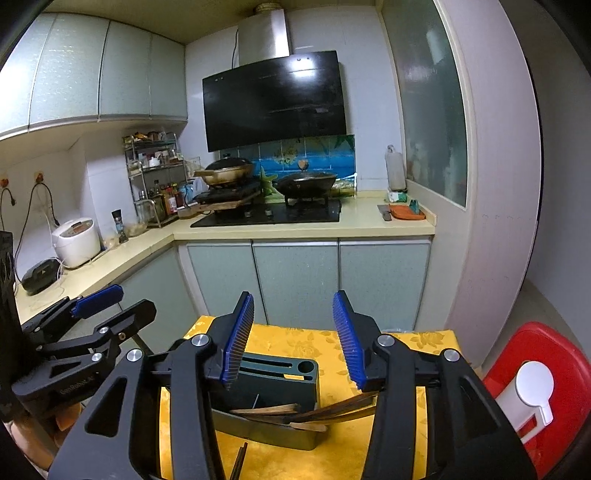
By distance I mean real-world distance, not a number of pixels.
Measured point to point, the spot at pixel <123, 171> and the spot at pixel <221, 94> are 754 mm apart.
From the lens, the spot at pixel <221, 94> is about 1119 mm away.
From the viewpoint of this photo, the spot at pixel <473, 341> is 609 mm away.
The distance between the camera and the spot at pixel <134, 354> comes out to 62 mm.
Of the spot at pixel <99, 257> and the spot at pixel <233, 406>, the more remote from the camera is the spot at pixel <99, 257>.
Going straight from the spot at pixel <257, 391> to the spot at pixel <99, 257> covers 1089 mm.
